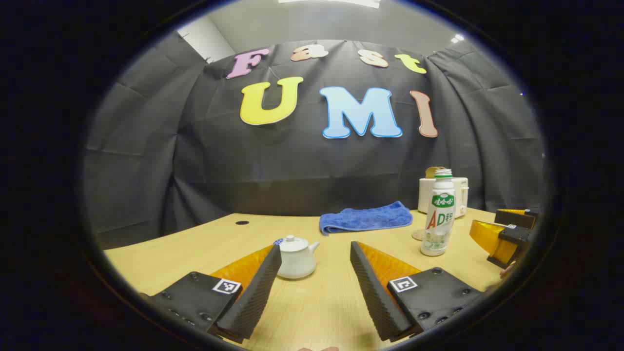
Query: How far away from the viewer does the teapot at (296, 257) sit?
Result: 22.4 cm
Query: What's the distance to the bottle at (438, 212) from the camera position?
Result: 21.9 cm
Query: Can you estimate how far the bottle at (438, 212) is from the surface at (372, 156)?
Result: 45.0 cm
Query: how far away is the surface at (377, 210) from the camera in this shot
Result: 59.0 cm
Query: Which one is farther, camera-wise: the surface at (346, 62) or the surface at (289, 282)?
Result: the surface at (346, 62)
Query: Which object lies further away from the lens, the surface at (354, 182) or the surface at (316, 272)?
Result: the surface at (354, 182)
